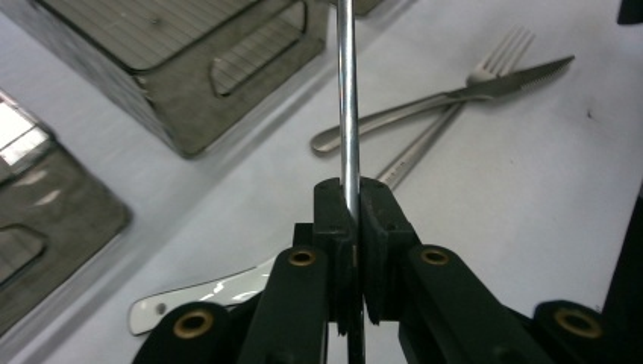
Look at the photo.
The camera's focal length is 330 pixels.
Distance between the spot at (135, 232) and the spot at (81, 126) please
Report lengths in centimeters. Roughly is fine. Around 10 centimetres, point to point.
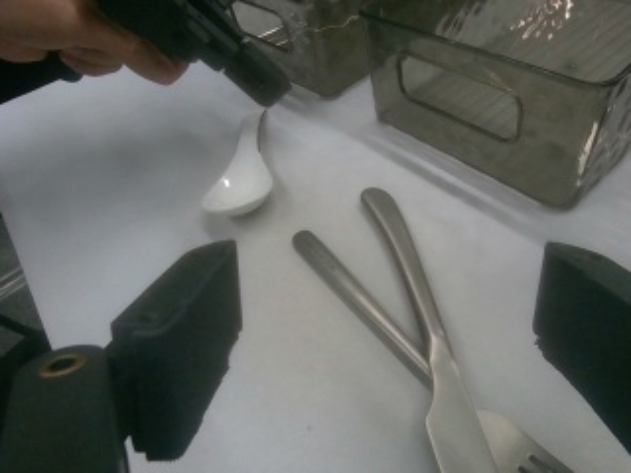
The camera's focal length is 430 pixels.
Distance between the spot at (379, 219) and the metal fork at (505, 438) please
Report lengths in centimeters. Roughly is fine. Around 13 centimetres, point to point.
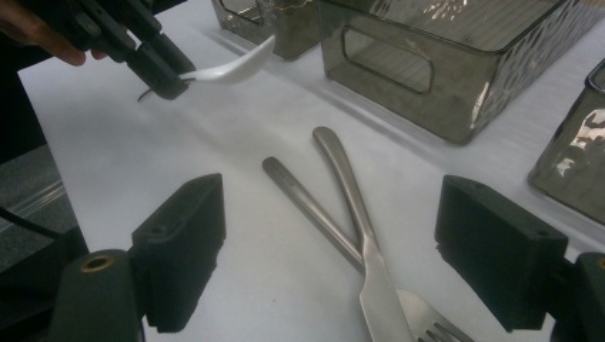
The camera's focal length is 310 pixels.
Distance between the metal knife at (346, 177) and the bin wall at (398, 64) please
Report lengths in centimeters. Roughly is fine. Around 11 centimetres, point to point.
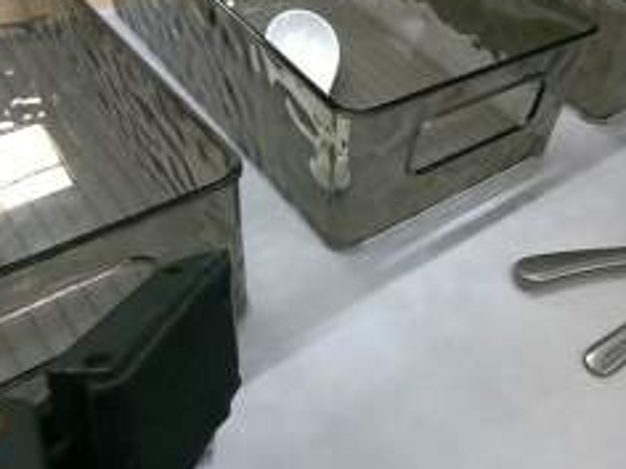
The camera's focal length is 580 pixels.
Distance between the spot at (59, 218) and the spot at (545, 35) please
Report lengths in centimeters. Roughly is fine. Around 25 centimetres, point to point.
